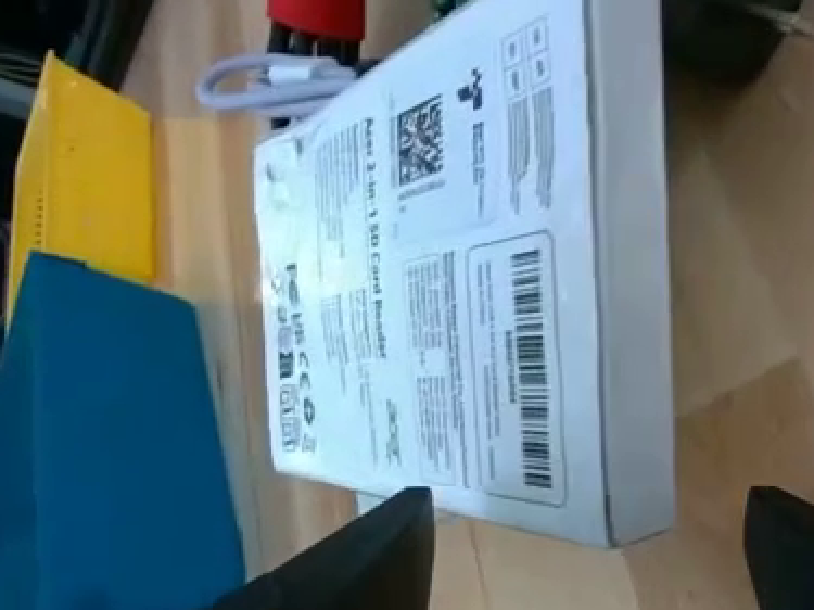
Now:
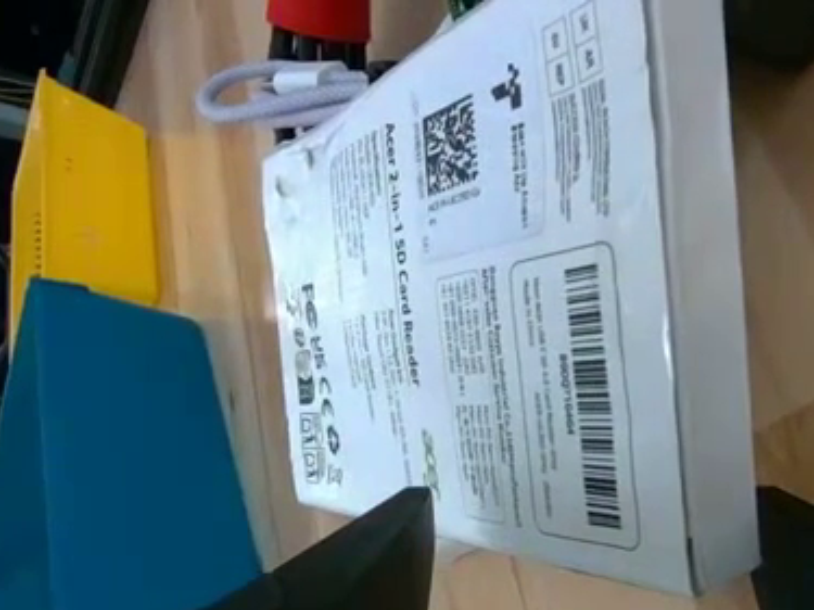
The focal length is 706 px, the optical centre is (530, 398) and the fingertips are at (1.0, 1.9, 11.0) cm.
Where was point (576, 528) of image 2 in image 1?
[514, 488]
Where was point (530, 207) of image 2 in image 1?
[486, 198]
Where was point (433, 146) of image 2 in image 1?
[405, 140]
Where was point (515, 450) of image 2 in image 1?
[466, 418]
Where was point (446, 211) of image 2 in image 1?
[414, 200]
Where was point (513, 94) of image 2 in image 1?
[475, 96]
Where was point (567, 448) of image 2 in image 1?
[509, 415]
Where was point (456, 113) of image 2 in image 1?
[427, 111]
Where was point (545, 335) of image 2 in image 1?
[494, 313]
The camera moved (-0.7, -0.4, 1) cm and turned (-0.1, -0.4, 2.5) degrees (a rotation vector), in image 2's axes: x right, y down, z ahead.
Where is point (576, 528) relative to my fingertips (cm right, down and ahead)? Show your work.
Match in image 1: (514, 488)
Lens distortion: small
With the camera's turn undone = (514, 488) rotated by (0.1, 0.4, -2.5) degrees = (523, 487)
Parallax in x = 523 - 576 = -53 px
Pixels from centre = 523 - 530 = -7 px
Depth = (focal length * move right - pixels from centre * move ahead) / parallax = (706 * (-0.7) - (-7) * 1) / (-53) = (-494.2 - (-7)) / (-53) = -487.2 / (-53) = 9.2 cm
Right of the camera = (x - centre x) * depth / focal length = (576 - 530) * 9.2 / 706 = 0.6 cm
Down from the camera = (y - centre y) * depth / focal length = (528 - 398) * 9.2 / 706 = 1.7 cm
Offset = (right, down, depth) - fingertips = (0.6, 1.7, 9.2) - (1.0, 1.9, 11.0) = (-0.4, -0.2, -1.8) cm
Is that point where the fingertips would close? yes
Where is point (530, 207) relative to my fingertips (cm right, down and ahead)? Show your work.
Match in image 1: (486, 198)
Lens distortion: small
With the camera's turn undone = (486, 198) rotated by (0.1, 0.4, -2.5) degrees = (482, 199)
Parallax in x = 482 - 530 = -48 px
Pixels from centre = 482 - 530 = -48 px
Depth = (focal length * move right - pixels from centre * move ahead) / parallax = (706 * (-0.7) - (-48) * 1) / (-48) = (-494.2 - (-48)) / (-48) = -446.2 / (-48) = 9.3 cm
Right of the camera = (x - centre x) * depth / focal length = (530 - 530) * 9.3 / 706 = 0.0 cm
Down from the camera = (y - centre y) * depth / focal length = (207 - 398) * 9.3 / 706 = -2.5 cm
Offset = (right, down, depth) - fingertips = (0.0, -2.5, 9.3) - (1.0, 1.9, 11.0) = (-1.0, -4.4, -1.7) cm
Is that point where the fingertips would close? no
